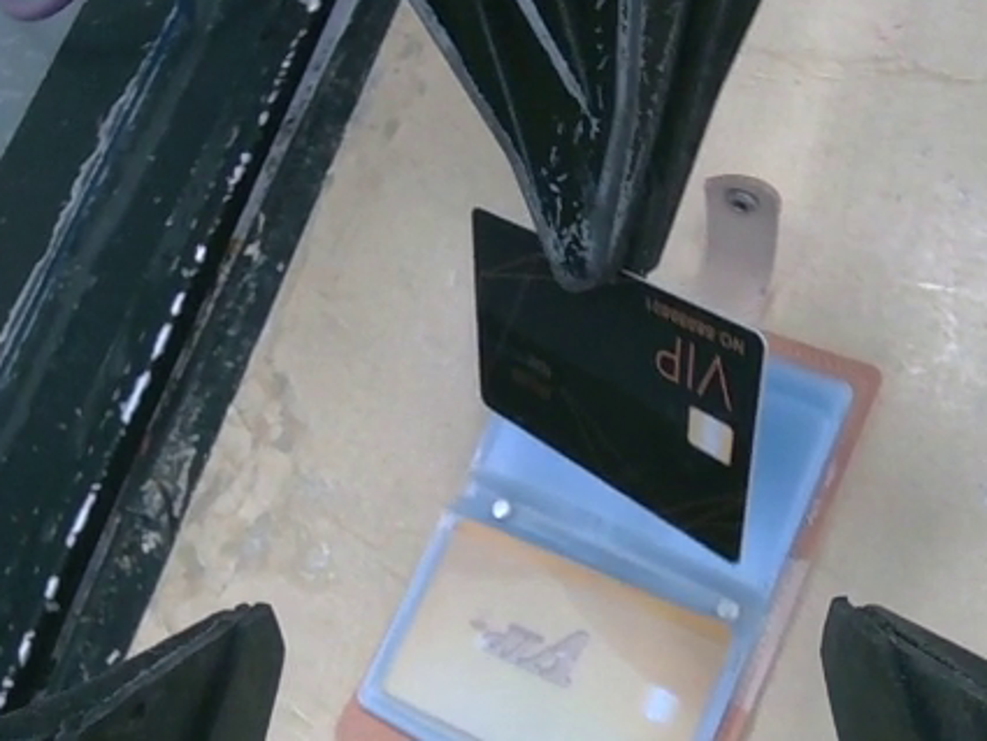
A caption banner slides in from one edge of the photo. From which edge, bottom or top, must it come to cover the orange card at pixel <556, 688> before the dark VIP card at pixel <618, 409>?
bottom
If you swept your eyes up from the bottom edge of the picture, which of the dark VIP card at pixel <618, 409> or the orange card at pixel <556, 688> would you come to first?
the orange card
